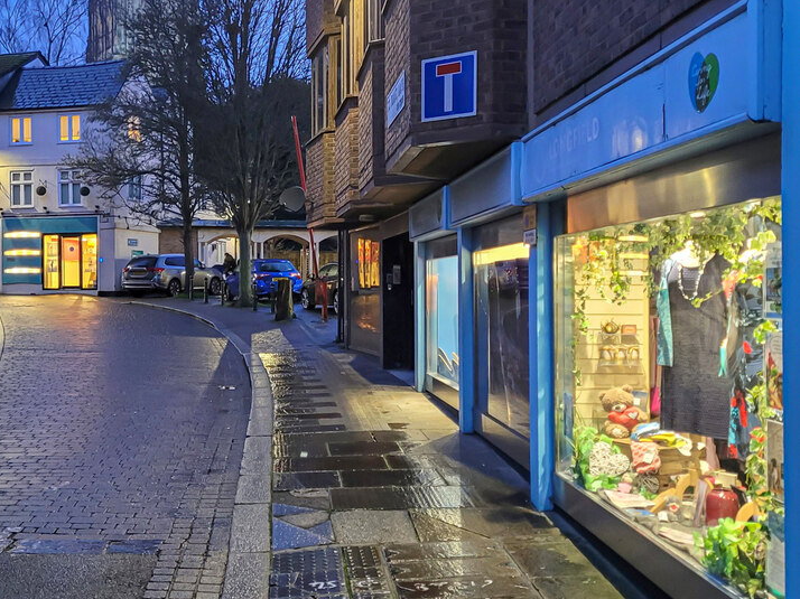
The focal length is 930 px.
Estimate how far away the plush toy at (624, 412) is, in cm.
556.6
